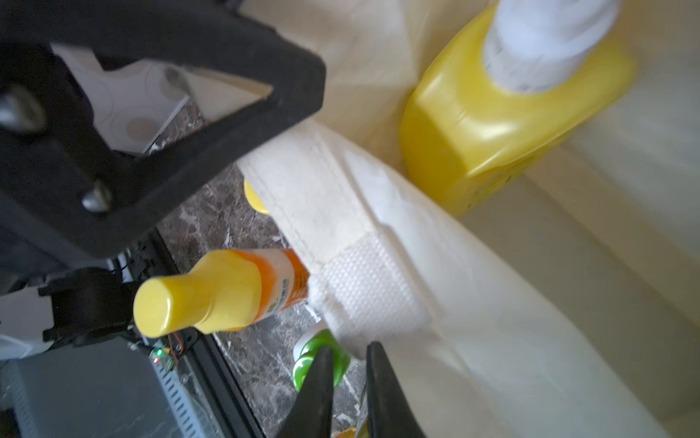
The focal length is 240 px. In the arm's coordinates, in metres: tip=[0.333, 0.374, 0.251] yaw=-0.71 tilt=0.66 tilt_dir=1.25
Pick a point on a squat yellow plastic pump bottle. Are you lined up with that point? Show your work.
Squat yellow plastic pump bottle: at (492, 124)
Spot straight below the gripper: (350, 356)
Error right in the image ≈ 0.059 m
Error up in the image ≈ 0.091 m
Image right, in the arm's axes = (cos(yaw), sin(yaw)) = (cos(-0.71), sin(-0.71)) = (0.758, -0.652)
Image up, in the arm's axes = (-sin(yaw), cos(yaw)) = (0.652, 0.758)
Move = error right · image right + error up · image up = 0.059 · (0.758, -0.652) + 0.091 · (0.652, 0.758) = (0.104, 0.031) m
New position = tip + move = (0.333, 0.374) + (0.104, 0.031) = (0.437, 0.405) m
Distance to move = √(0.104² + 0.031²) = 0.109 m
Lined up (within 0.02 m)? 0.109 ≥ 0.02, so no
